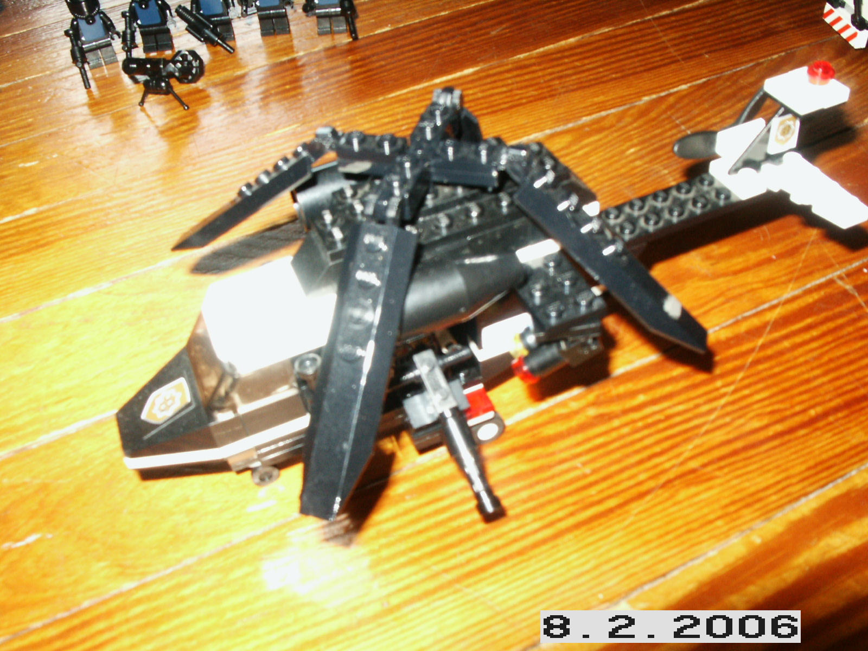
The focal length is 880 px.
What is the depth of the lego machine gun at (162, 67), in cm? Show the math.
Opposite edges: (143, 0), (143, 105)
Physical size ≈ 4.8 cm
Size in the image = 105 − 0 = 105 px
Distance from the camera = focal length × physical size / size in the image = 880 × 4.8 / 105 = 40.2 cm
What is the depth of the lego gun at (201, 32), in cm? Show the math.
Opposite edges: (176, 8), (232, 53)
Physical size ≈ 3.5 cm
Size in the image = √((232 − 176)² + (53 − 8)²) = 72 px
Distance from the camera = focal length × physical size / size in the image = 880 × 3.5 / 72 = 42.8 cm
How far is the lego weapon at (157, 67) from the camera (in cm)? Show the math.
Opposite edges: (142, 2), (142, 105)
Physical size ≈ 4.7 cm
Size in the image = 105 − 2 = 103 px
Distance from the camera = focal length × physical size / size in the image = 880 × 4.7 / 103 = 40.2 cm
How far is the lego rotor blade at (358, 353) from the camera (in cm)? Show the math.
Opposite edges: (386, 223), (323, 518)
Physical size ≈ 6.4 cm
Size in the image = √((386 − 323)² + (518 − 223)²) = 302 px
Distance from the camera = focal length × physical size / size in the image = 880 × 6.4 / 302 = 18.6 cm
